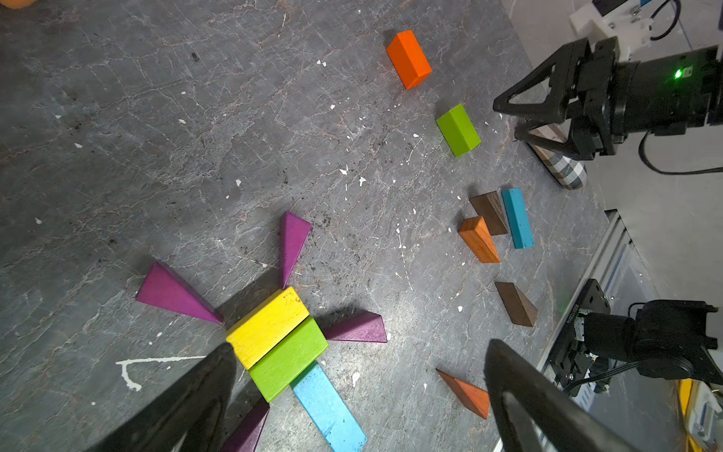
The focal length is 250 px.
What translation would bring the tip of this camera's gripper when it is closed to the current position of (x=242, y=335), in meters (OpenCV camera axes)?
(-0.091, 0.036, 0.099)

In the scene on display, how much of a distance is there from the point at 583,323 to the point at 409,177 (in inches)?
14.82

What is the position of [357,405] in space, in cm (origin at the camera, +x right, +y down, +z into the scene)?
(-0.3, 17.8, 25.3)

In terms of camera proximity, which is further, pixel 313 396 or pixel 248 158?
pixel 248 158

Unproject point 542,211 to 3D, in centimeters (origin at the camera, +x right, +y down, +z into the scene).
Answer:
(32.3, -0.8, 44.8)

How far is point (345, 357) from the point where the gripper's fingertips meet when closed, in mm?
181

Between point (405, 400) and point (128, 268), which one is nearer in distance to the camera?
point (128, 268)

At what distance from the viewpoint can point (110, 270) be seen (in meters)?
0.190

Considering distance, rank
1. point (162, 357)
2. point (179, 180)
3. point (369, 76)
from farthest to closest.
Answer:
point (369, 76) → point (179, 180) → point (162, 357)

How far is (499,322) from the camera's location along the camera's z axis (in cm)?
35.5

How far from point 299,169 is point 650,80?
1.034 ft

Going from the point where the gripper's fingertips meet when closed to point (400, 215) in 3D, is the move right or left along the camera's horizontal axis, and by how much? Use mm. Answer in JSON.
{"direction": "right", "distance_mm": 50}

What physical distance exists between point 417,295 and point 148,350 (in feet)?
0.839

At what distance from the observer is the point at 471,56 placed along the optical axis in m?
0.437

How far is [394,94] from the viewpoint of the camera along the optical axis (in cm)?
34.4

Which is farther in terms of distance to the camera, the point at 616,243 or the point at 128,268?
the point at 616,243

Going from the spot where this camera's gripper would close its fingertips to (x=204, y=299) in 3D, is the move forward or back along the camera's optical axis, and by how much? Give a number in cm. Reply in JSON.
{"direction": "forward", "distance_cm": 11.2}

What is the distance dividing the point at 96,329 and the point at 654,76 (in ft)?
1.541

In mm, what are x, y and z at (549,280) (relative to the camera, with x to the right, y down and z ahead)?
(319, 100, 424)

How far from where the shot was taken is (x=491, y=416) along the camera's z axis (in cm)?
32.0

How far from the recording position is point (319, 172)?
0.277 metres

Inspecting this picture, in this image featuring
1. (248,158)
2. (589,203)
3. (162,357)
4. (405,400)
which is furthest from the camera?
(589,203)

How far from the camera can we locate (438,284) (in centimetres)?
32.0

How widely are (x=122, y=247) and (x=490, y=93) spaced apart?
1.739ft

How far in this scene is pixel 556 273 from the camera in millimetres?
435

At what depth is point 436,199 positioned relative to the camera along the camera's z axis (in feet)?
1.128
